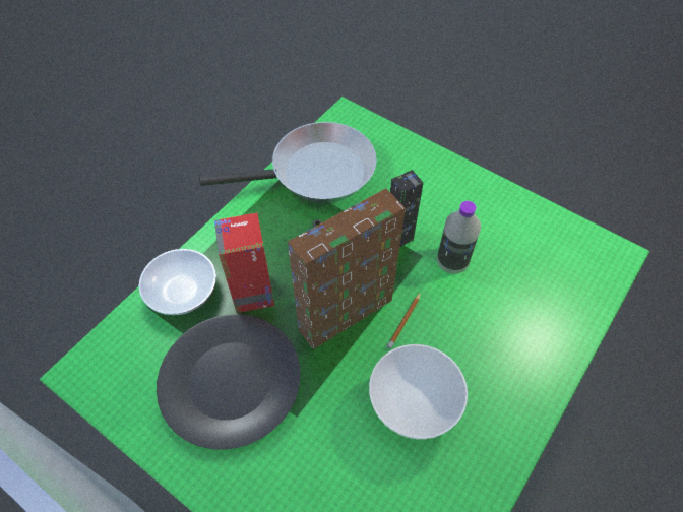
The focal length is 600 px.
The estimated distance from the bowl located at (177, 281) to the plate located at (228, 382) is 255 millimetres.
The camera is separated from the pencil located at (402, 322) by 1185 millimetres.
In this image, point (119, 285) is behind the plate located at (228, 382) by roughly 1053 millimetres.
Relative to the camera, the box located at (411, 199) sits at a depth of 1168 millimetres.
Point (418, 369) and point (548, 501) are 944 millimetres apart.
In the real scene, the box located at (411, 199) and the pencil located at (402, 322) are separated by 244 millimetres, point to point.
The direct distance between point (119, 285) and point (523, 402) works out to 1574 millimetres.
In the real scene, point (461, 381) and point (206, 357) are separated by 482 millimetres, point to point.
